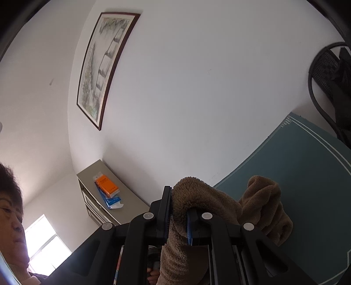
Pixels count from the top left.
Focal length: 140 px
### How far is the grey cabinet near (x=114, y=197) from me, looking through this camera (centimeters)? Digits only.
133.7

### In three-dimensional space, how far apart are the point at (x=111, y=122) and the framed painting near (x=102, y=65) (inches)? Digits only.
23.9

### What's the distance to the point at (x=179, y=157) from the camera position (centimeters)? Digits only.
103.3

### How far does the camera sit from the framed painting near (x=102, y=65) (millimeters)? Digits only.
977

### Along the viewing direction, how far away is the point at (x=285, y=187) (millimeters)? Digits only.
266

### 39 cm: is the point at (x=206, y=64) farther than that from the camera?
yes

